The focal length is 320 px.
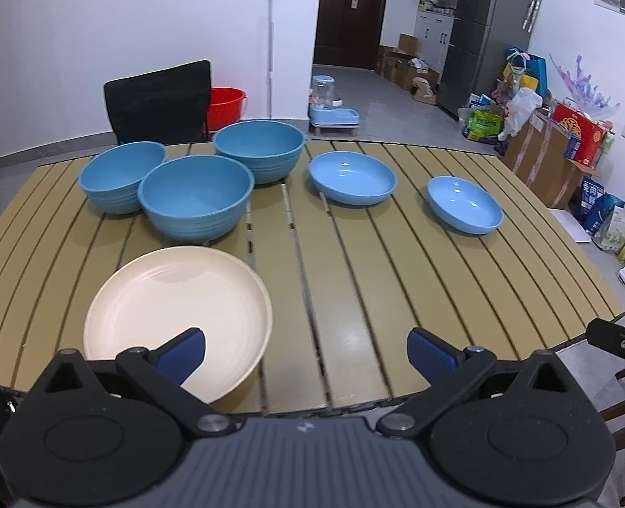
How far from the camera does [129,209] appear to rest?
403mm

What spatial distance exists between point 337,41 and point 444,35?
4.357 feet

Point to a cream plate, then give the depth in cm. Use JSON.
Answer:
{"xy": [177, 309], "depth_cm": 31.7}

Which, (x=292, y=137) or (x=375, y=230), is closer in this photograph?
(x=375, y=230)

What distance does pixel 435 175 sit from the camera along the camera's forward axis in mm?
595

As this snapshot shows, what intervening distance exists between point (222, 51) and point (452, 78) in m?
2.100

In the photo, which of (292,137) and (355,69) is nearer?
(292,137)

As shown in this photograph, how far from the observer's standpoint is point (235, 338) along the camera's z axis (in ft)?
0.988

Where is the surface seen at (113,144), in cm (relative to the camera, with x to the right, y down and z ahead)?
(-126.5, -69.5, 164.3)

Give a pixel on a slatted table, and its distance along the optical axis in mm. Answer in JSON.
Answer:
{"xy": [350, 274], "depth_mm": 385}

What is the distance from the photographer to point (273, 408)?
0.260 m

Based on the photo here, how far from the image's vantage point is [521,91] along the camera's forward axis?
1.484 m

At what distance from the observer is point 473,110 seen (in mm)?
2044

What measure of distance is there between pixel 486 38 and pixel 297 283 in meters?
2.702

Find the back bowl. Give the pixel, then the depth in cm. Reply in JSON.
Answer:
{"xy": [259, 147], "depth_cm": 54.0}

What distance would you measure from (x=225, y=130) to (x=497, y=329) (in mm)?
511

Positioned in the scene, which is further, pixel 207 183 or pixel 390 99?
pixel 390 99

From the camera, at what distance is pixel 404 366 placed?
30.1 centimetres

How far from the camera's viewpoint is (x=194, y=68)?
2.727 ft

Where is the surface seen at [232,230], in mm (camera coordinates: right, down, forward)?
(-110, -32, 426)
